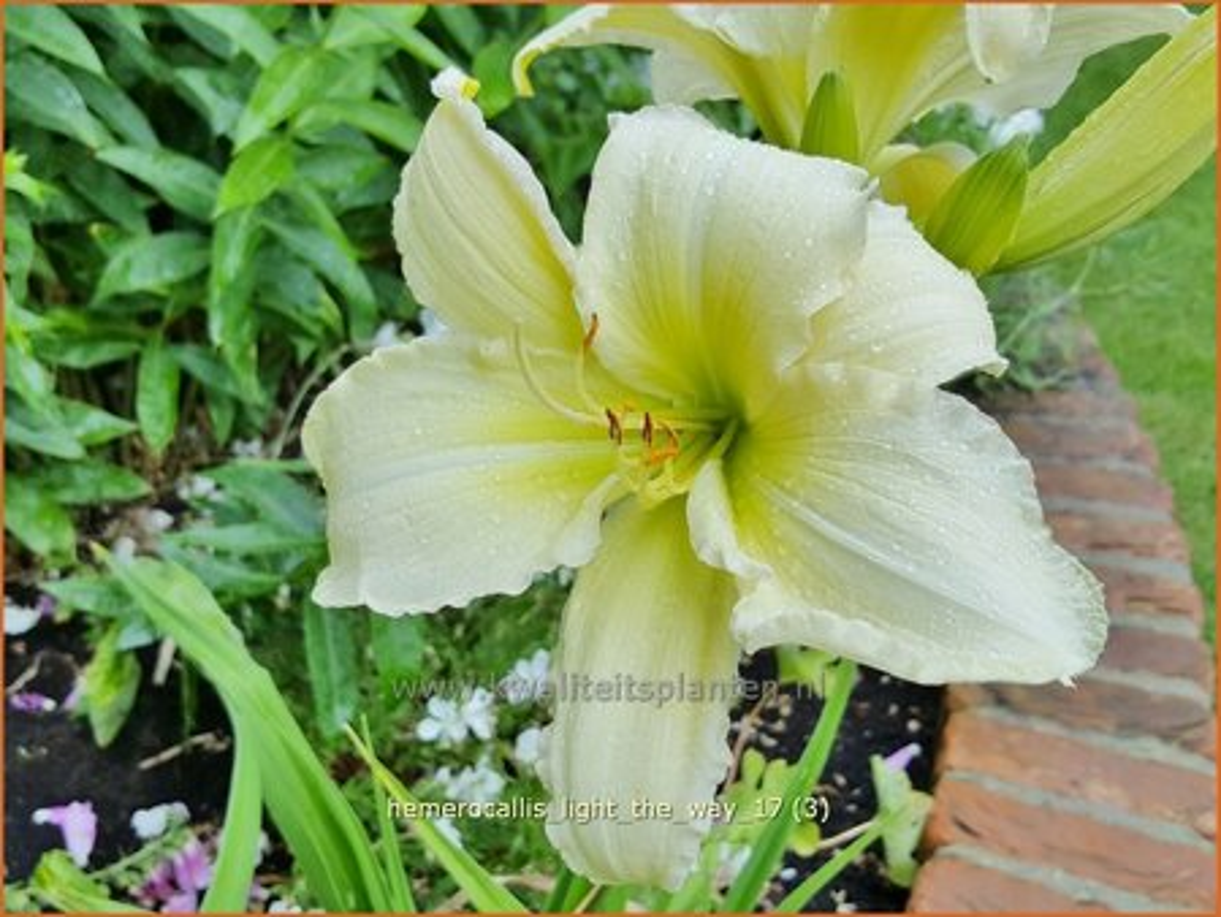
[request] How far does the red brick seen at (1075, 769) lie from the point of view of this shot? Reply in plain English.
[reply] The depth is 158 cm.
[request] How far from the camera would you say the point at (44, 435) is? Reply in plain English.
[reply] 156 cm or so.
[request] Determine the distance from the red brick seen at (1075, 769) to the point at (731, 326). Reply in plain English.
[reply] Estimated: 79 cm.
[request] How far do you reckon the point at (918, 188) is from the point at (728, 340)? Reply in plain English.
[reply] It's about 10 cm.
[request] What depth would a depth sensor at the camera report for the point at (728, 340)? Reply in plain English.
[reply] Depth: 89 cm.
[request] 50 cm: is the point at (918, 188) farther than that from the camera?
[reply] yes
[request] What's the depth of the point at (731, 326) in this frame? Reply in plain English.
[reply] Somewhere near 89 cm.
